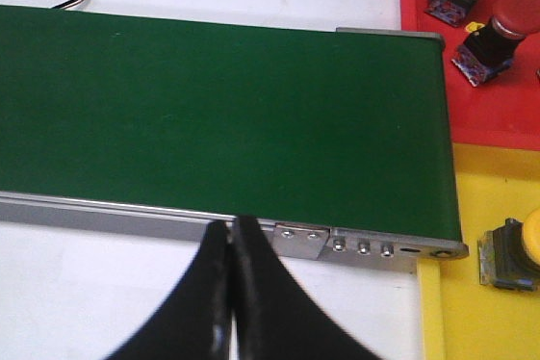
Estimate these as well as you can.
If the image centre were the origin and the x-axis pointed left, would the red tray seen at column 498, row 113's x value be negative or positive?
(A) positive
(B) negative
B
Between the red tray seen at column 498, row 113 and the image centre, which has the larger pixel x-coordinate, the centre or the object?
(A) the object
(B) the centre
A
If a spotlight crossed the photo starting at the left edge, would it light the yellow tray seen at column 478, row 325 after or before lighting the centre?
(A) before
(B) after
B
Scanning the image from right to left, would you reach the smooth yellow plastic button seen at column 532, row 223 after or before the gripper?
(A) after
(B) before
B
With sorted(objs, key=lambda o: o.x), would the yellow tray seen at column 478, row 325 appear after or before a detection at the image's centre column?
(A) before
(B) after
B
